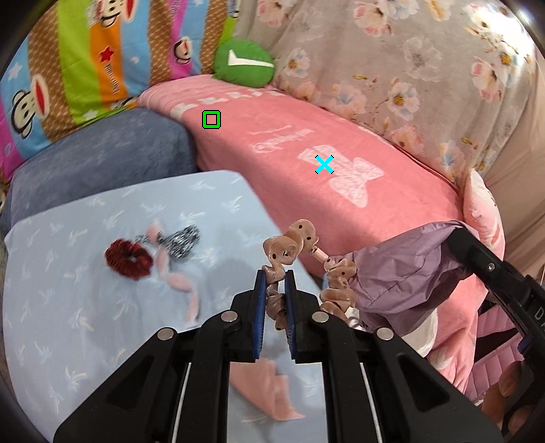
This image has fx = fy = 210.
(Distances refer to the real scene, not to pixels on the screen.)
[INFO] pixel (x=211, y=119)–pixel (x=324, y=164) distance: 377 millimetres
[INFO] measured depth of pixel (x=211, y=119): 583 millimetres
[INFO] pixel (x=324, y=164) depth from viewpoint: 538 millimetres
